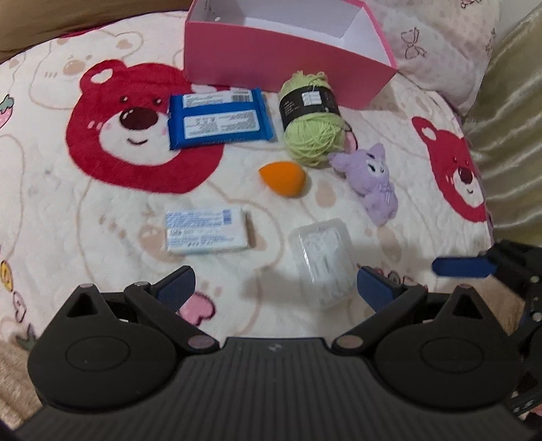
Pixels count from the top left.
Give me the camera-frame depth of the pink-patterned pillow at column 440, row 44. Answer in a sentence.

By my estimate, the pink-patterned pillow at column 440, row 44 is 37 centimeters from the camera.

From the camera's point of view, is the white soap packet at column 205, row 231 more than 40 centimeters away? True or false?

false

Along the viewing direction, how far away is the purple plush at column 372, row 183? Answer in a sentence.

The purple plush at column 372, row 183 sits 29 centimeters from the camera.

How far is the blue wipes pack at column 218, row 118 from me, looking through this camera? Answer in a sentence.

The depth at the blue wipes pack at column 218, row 118 is 29 centimeters.

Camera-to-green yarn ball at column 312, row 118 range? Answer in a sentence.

The green yarn ball at column 312, row 118 is at a depth of 27 centimeters.

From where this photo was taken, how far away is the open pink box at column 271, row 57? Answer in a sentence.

The open pink box at column 271, row 57 lies at roughly 28 centimeters from the camera.

